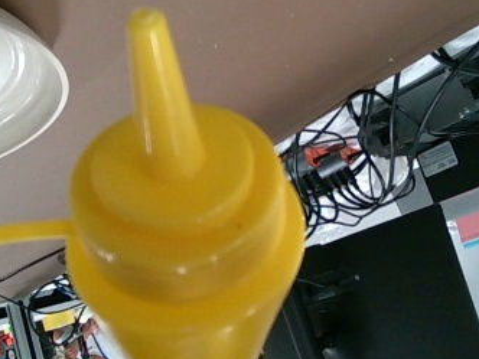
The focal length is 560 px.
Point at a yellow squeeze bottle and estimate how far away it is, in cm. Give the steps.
Pixel: (186, 241)
Edge pixels: (70, 221), (288, 287)
Span in pixels = √((288 − 70)² + (287 − 221)²) = 228 px
Actual span ≈ 3.5 cm
Distance from the camera = focal length × actual span ÷ span in pixels = 560 × 3.5 ÷ 228 = 8.6 cm
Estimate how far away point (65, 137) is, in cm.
43.5
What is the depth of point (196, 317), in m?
0.08
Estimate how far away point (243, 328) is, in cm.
8.7
